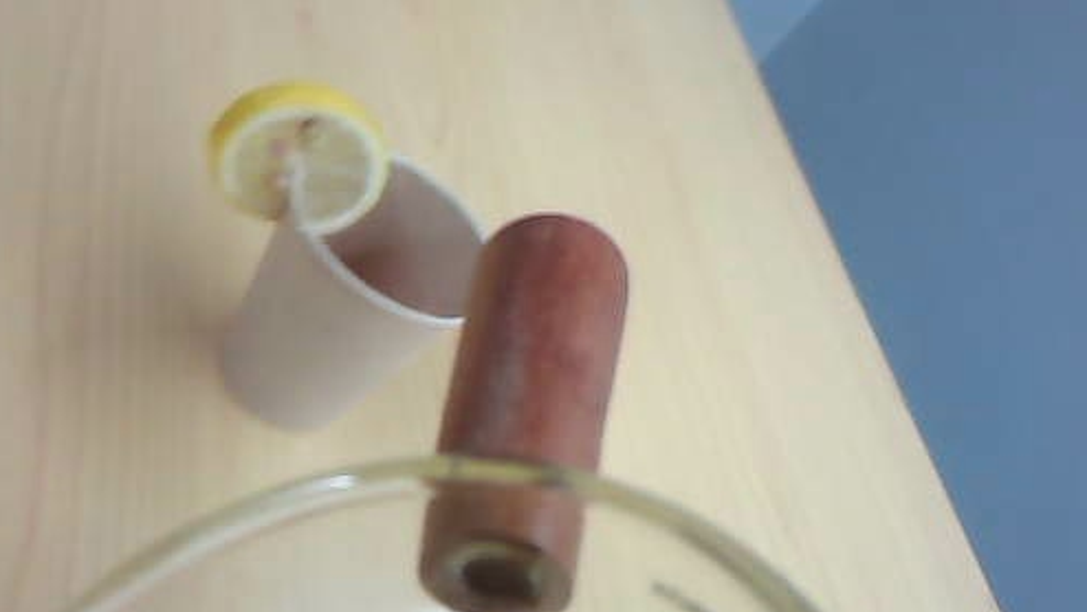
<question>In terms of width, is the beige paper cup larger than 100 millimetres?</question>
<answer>no</answer>
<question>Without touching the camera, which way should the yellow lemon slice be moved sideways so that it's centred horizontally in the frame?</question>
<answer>right</answer>
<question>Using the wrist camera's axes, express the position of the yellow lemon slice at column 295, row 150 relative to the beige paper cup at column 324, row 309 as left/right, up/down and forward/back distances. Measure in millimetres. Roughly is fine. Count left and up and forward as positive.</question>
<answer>8, 50, -4</answer>
